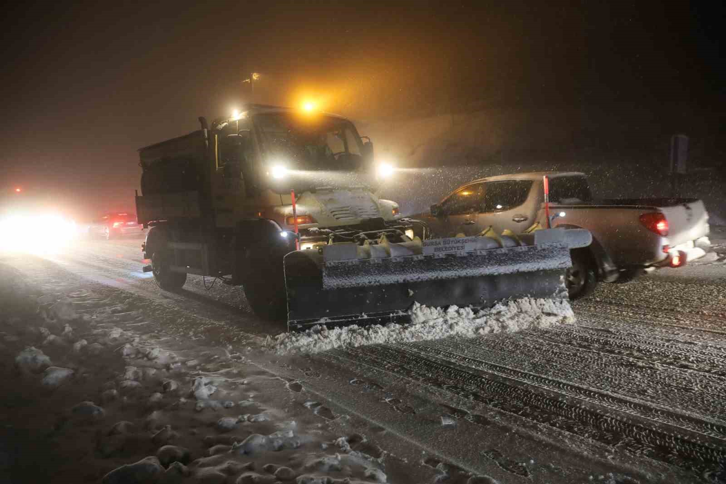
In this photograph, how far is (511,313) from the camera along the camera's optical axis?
18.6 ft

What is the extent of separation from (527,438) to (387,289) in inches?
100.0

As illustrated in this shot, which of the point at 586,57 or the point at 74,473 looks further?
the point at 586,57

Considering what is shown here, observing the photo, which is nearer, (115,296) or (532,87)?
(115,296)

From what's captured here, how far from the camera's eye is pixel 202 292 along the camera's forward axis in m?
9.41

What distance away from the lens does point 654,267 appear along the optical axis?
6242 millimetres

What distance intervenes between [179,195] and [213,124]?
1.44 meters

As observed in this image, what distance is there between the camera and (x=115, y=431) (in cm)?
332

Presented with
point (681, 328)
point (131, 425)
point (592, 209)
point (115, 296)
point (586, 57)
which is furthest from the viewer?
point (586, 57)

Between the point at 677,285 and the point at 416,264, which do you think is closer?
the point at 416,264

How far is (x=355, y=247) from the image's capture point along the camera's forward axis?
5.36m

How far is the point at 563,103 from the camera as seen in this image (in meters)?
28.9

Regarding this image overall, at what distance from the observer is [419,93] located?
34.4 metres

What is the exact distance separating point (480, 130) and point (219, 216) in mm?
26909

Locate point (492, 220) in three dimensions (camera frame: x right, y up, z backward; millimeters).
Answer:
(2047, 333, -7895)

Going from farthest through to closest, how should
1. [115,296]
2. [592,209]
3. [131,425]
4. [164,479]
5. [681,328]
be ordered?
[115,296], [592,209], [681,328], [131,425], [164,479]

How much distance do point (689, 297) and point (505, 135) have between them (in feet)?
81.2

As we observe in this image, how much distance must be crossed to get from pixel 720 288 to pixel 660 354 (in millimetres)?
3571

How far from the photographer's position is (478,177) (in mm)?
27375

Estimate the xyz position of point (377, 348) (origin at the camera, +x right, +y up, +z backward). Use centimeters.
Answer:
(15, -110, -517)

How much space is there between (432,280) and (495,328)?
2.82ft

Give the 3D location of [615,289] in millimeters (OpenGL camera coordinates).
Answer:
(3800, -722, -7531)

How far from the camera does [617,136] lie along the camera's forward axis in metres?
25.4
